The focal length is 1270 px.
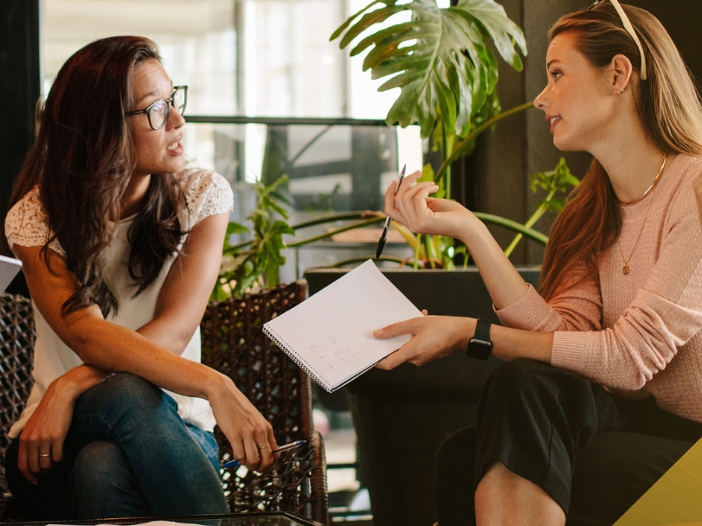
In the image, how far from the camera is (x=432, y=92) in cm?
235

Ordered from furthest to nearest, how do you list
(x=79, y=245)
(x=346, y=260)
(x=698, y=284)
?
(x=346, y=260) → (x=79, y=245) → (x=698, y=284)

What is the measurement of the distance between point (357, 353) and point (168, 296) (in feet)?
1.51

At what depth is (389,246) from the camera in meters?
3.19

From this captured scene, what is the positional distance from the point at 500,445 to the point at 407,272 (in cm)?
77

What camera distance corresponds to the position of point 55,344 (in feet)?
7.23

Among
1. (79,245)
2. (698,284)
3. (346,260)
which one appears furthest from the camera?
(346,260)

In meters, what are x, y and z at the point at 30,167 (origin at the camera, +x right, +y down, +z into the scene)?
(-0.58, -0.18, 2.26)

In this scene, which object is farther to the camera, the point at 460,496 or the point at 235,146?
the point at 235,146

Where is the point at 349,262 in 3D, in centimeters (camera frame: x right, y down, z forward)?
(-1, 0, 298)

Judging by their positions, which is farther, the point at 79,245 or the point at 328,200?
the point at 328,200

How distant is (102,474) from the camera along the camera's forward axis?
1.88m

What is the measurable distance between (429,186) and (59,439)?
2.28ft

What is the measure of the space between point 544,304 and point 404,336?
0.67ft

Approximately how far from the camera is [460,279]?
244cm

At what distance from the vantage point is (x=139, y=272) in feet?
7.18

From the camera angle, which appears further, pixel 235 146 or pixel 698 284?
pixel 235 146

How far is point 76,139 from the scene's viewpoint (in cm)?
215

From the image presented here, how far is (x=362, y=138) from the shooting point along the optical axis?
10.5ft

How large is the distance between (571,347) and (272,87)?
159 centimetres

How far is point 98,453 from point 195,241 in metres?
0.45

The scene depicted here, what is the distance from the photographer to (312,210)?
3126mm

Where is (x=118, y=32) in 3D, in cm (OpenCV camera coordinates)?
(-57, -56, 305)
